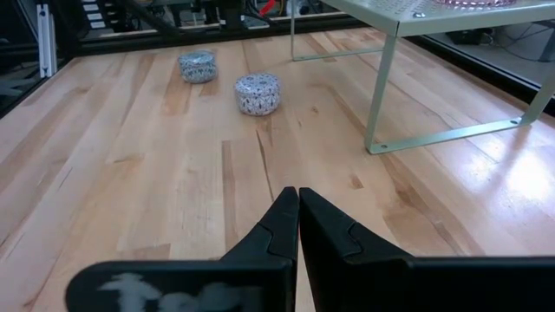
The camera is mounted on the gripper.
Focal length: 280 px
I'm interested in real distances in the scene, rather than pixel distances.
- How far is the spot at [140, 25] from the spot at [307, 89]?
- About 49.8 centimetres
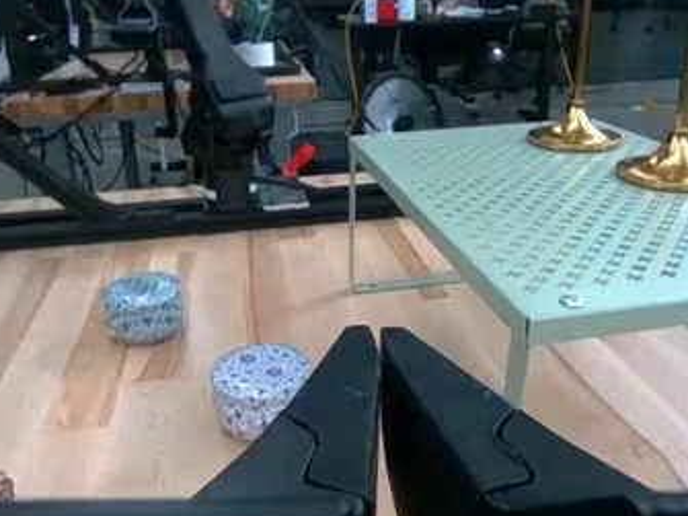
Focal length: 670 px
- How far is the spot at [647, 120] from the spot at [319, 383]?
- About 462.5 centimetres
